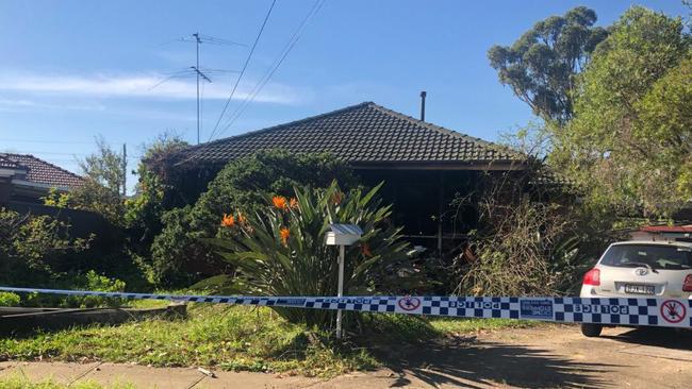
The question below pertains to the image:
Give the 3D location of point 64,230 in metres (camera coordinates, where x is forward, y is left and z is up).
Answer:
(14.01, 6.43, -0.81)

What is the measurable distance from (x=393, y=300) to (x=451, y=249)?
8.82 metres

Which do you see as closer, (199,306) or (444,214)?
(199,306)

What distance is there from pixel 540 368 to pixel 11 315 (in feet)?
20.2

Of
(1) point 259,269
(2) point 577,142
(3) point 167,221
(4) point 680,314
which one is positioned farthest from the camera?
(2) point 577,142

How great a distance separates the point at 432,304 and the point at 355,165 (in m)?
9.74

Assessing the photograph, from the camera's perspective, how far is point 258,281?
758 cm

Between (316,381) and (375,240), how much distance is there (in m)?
2.40

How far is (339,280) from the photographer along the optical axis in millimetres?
6949

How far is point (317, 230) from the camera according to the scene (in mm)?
7363

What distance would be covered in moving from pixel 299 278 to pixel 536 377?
9.19ft

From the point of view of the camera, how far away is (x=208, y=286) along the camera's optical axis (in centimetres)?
769

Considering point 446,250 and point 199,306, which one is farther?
point 446,250

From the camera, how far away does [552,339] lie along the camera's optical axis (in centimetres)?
853

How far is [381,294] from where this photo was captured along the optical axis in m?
7.29

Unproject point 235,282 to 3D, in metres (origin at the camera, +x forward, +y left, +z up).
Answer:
(7.60, 1.36, -1.09)

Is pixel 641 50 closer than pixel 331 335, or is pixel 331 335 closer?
pixel 331 335

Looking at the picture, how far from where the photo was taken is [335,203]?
7883mm

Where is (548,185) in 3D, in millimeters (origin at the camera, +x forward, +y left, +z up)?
(14445, -4774, 213)

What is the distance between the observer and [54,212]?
14.1 m

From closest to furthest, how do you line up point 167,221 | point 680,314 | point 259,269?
point 680,314 < point 259,269 < point 167,221

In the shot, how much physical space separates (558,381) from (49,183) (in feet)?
82.7

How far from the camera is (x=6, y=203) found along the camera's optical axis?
1352 cm
